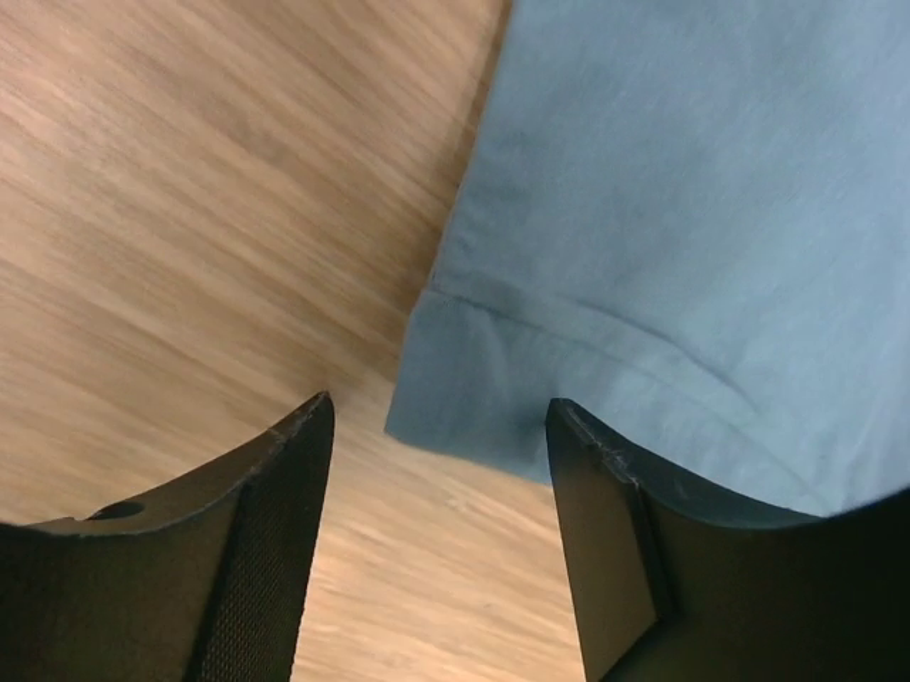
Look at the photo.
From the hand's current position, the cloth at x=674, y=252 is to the right.
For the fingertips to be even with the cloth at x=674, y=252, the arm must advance 35 millimetres.
